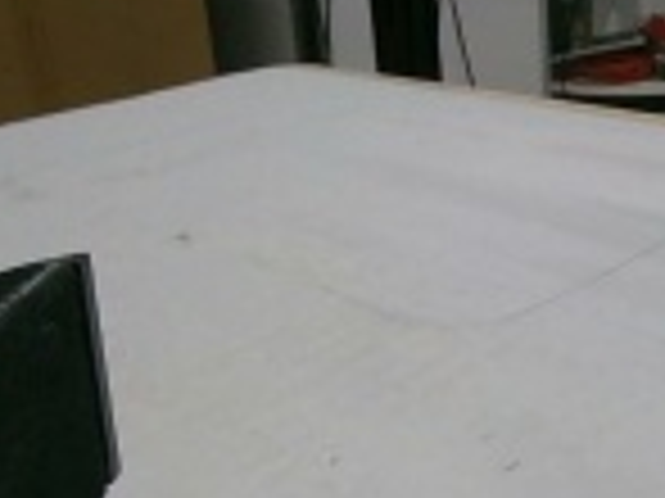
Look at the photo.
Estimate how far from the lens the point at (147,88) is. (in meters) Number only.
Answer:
2.159
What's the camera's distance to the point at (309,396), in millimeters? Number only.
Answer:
279
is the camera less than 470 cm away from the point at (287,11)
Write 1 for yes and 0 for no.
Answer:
1
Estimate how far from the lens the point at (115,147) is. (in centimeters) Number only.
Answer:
59.0
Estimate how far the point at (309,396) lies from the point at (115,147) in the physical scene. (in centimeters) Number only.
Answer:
34.6
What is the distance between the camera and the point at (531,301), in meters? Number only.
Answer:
0.316
